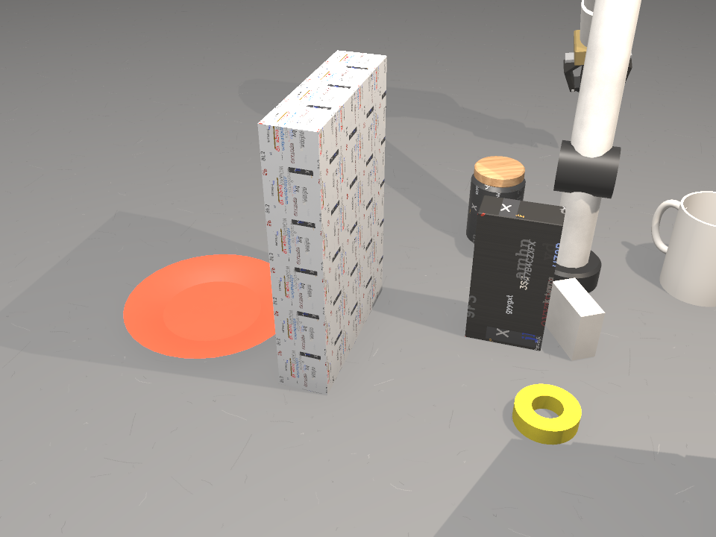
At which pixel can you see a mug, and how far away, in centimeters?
[690,249], 89.4 centimeters

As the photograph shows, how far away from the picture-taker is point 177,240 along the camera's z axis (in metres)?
1.049

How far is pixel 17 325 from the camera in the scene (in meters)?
0.893

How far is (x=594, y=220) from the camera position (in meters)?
0.896

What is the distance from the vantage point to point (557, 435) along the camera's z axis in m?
0.730

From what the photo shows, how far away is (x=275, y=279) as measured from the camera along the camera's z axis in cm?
72.7

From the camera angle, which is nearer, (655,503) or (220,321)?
(655,503)

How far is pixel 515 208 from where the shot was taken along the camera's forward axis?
78.4 cm

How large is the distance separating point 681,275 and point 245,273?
0.547 metres

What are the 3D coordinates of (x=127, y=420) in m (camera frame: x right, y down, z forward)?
(-0.238, 0.156, 0.766)

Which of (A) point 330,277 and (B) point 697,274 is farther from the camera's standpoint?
(B) point 697,274

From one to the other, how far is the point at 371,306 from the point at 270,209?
0.265m

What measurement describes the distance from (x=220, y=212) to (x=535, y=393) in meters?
0.560

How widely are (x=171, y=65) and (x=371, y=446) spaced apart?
1178 millimetres

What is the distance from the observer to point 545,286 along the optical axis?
2.630 ft

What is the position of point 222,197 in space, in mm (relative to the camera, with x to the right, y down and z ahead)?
(-210, -110, 1151)

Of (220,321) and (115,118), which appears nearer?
(220,321)

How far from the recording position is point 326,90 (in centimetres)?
69.6
